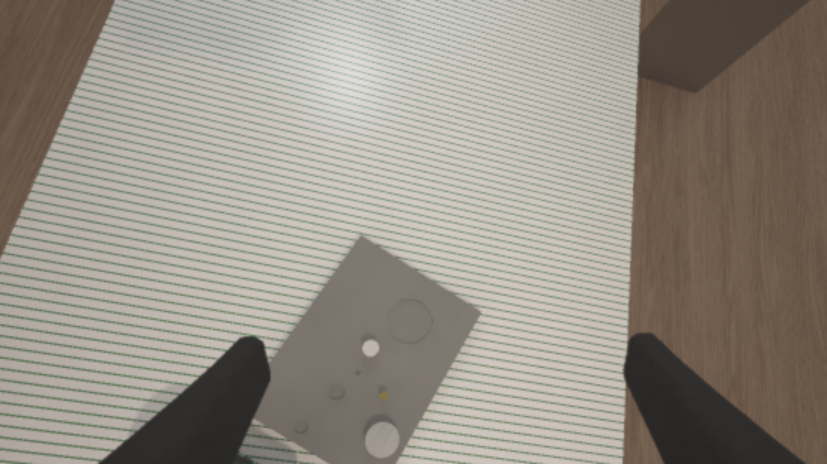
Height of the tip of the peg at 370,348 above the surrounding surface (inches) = 0.4 inches
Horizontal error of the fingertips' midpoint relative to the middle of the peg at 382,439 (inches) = 2.3 inches
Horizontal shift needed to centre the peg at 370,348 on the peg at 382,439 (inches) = 3.3 inches
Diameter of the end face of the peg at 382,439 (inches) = 1.2 inches
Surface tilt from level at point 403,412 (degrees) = 0 degrees
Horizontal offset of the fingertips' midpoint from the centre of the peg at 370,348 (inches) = 1.0 inches
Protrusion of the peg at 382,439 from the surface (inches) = 0.4 inches
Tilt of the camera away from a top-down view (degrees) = 20 degrees
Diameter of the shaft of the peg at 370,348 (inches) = 0.6 inches
